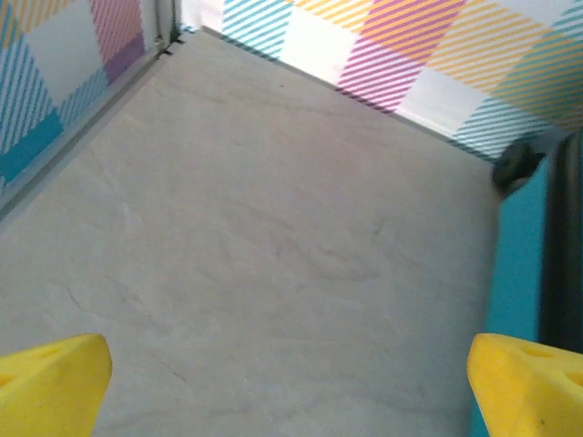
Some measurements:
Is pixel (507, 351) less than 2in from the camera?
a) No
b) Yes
a
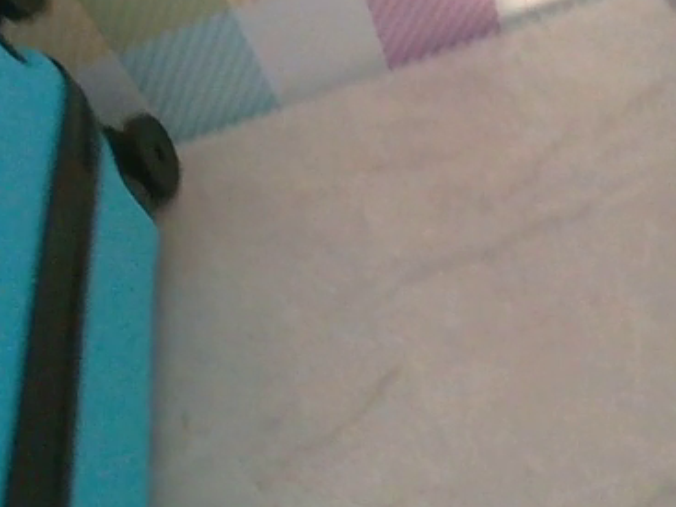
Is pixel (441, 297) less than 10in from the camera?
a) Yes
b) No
b
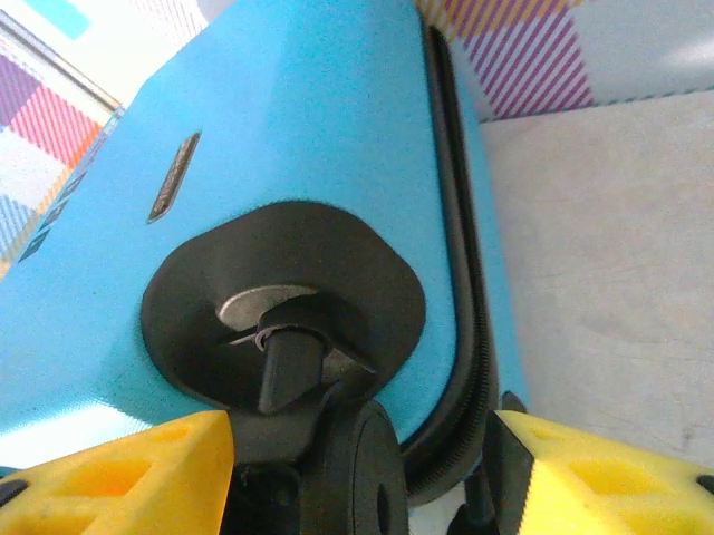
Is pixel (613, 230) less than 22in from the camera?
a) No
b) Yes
b
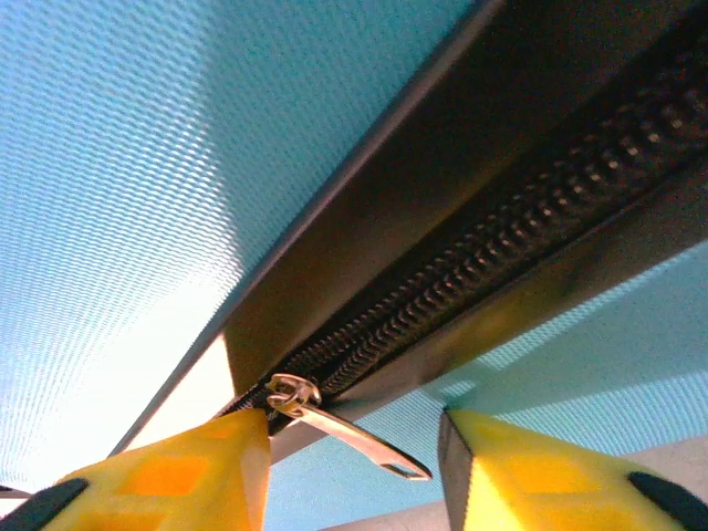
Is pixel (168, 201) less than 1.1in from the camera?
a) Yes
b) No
b
